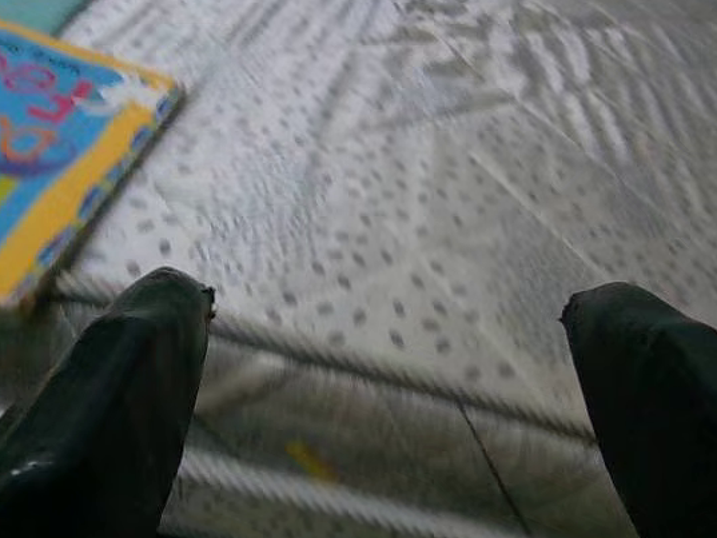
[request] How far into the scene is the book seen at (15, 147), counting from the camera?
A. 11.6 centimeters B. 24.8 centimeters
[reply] B. 24.8 centimeters
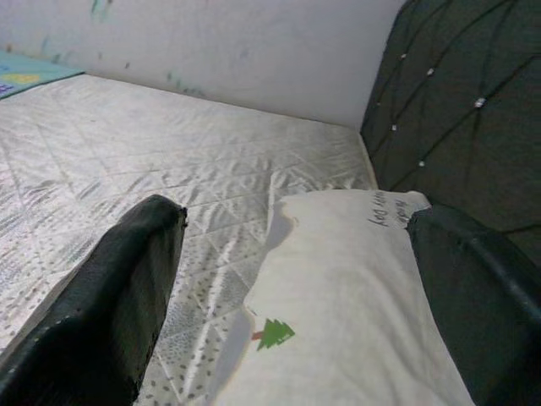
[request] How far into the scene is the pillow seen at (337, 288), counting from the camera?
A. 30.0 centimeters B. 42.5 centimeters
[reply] B. 42.5 centimeters
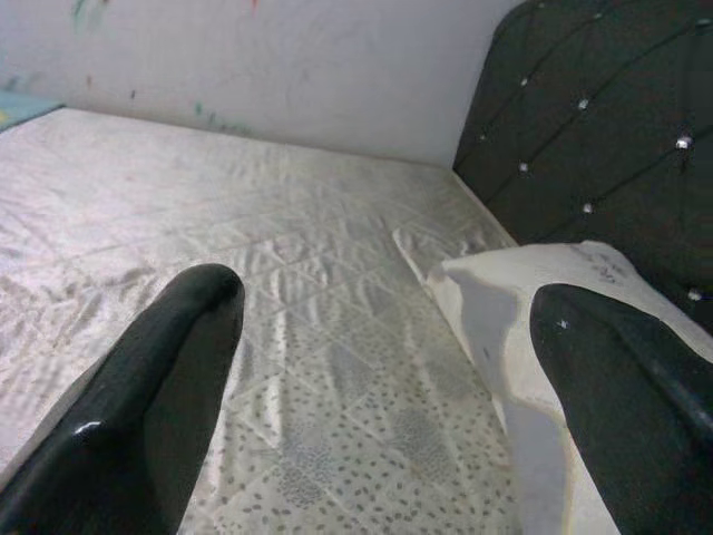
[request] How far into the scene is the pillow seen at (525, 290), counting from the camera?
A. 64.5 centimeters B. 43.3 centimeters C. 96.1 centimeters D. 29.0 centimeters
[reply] A. 64.5 centimeters
